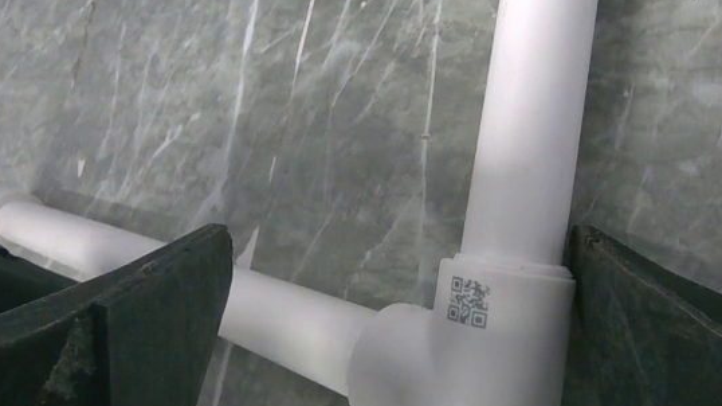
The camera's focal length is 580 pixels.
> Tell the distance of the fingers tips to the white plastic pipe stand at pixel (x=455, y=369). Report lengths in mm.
35 mm
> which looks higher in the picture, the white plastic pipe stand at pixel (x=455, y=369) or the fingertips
the fingertips
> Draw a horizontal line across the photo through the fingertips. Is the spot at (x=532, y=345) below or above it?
below
